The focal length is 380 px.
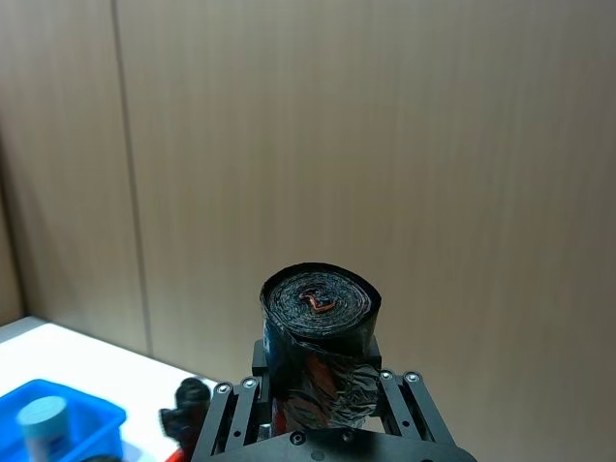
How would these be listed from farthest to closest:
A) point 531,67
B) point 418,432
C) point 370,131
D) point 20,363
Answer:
point 20,363 → point 370,131 → point 531,67 → point 418,432

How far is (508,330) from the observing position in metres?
0.428

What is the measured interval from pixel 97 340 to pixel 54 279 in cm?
16.3

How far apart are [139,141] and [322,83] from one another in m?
0.327

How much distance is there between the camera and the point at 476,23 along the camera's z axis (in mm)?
376

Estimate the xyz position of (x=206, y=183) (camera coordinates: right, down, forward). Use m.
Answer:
(-0.151, -0.071, 0.569)

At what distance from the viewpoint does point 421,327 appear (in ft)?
1.547

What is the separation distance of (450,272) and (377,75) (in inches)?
9.47

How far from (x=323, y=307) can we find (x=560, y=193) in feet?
1.145

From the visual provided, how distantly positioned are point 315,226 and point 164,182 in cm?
26.9

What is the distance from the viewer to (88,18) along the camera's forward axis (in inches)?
23.46

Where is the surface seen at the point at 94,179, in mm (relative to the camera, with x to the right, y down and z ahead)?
(-382, -92, 677)

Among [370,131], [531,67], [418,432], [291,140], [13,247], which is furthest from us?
[13,247]

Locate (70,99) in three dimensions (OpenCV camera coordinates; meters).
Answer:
(-0.414, -0.230, 0.657)

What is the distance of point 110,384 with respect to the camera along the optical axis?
644mm

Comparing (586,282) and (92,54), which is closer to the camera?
(586,282)

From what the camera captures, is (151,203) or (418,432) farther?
(151,203)

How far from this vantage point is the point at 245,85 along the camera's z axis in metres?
0.505

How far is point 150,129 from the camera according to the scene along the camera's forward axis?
0.595 metres

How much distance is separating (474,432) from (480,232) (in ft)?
0.841

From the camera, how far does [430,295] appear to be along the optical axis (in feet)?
1.504

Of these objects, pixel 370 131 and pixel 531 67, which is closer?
pixel 531 67

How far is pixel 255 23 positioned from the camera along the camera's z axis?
1.567ft
